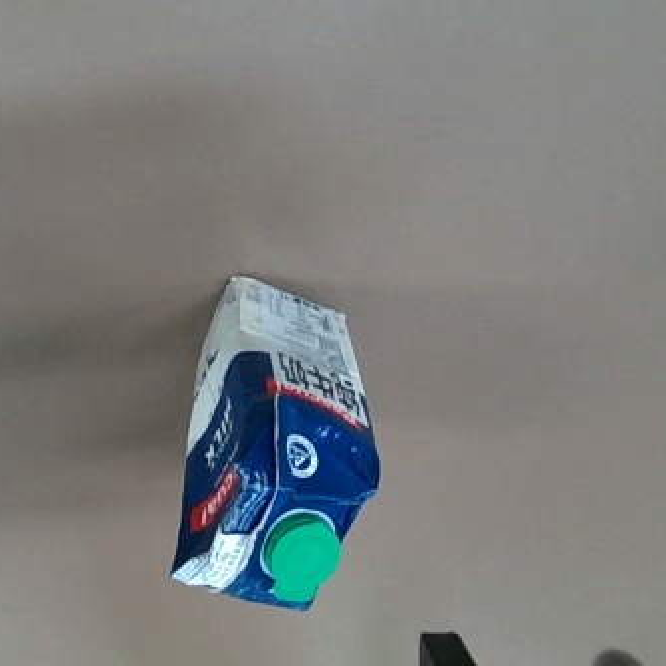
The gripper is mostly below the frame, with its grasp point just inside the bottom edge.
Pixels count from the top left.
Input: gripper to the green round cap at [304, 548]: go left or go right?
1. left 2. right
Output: 2.
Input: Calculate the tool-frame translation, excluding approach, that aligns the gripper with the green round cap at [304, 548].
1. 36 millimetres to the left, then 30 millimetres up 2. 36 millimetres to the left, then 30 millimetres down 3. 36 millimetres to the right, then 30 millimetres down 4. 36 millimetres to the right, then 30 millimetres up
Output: 3.
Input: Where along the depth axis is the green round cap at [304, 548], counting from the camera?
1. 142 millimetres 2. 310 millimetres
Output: 2.
